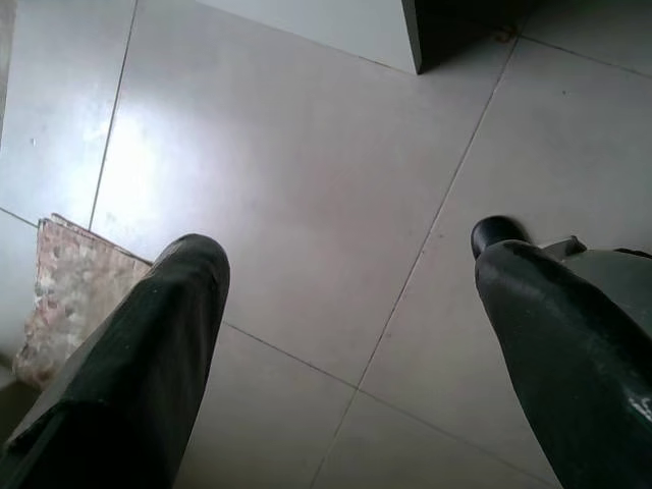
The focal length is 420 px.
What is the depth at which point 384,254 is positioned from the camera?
0.64 meters

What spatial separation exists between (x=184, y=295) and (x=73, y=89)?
0.84m

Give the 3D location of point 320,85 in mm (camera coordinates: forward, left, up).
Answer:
(620, 14, 237)

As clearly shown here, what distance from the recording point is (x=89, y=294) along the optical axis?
0.79 m

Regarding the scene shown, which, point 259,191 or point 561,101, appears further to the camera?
point 259,191

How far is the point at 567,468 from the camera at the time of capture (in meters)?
0.07

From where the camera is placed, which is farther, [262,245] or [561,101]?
[262,245]

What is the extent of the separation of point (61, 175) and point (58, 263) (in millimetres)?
171

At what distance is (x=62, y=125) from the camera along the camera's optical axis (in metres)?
0.75

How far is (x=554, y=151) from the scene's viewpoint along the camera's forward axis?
562mm

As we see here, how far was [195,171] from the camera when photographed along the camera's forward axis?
0.70 metres

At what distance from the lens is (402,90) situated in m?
0.59

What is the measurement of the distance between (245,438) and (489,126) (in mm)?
692

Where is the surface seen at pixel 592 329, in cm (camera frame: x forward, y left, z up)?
(6.4, -4.1, -1.4)

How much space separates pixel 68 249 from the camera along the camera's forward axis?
2.572 ft

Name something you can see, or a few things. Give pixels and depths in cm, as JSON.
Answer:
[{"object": "floor", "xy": [306, 154], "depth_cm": 64.4}]

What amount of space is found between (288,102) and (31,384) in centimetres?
80.8

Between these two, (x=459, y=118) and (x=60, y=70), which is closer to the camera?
(x=459, y=118)
